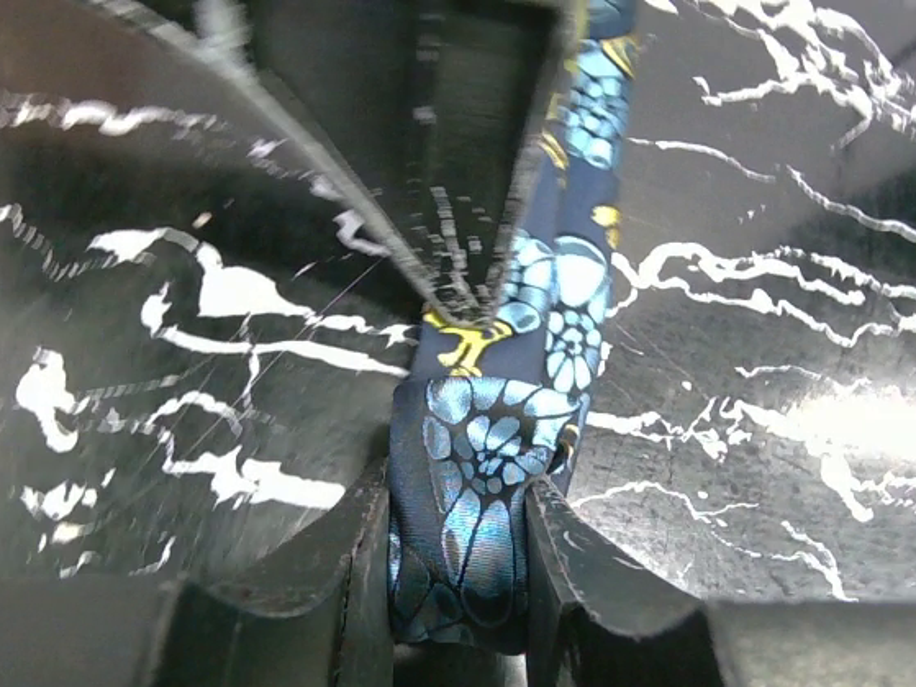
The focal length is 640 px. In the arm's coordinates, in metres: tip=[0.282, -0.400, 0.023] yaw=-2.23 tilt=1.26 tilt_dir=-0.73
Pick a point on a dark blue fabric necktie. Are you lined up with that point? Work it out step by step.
Dark blue fabric necktie: at (492, 402)
Going straight down, the gripper lands at: (466, 482)
Error right in the picture ≈ -0.001 m
Error up in the picture ≈ 0.009 m
Picture right, in the arm's axes = (cos(yaw), sin(yaw)) = (cos(-2.23), sin(-2.23)) = (-0.612, -0.790)
Picture up, in the arm's axes = (-sin(yaw), cos(yaw)) = (0.790, -0.612)
Move = error right · picture right + error up · picture up = -0.001 · (-0.612, -0.790) + 0.009 · (0.790, -0.612) = (0.008, -0.005) m
Goal = tip + move = (0.282, -0.400) + (0.008, -0.005) = (0.290, -0.405) m
Length of the move = √(0.008² + (-0.005)²) = 0.009 m
Lined up (within 0.02 m)? 0.009 < 0.02, so yes
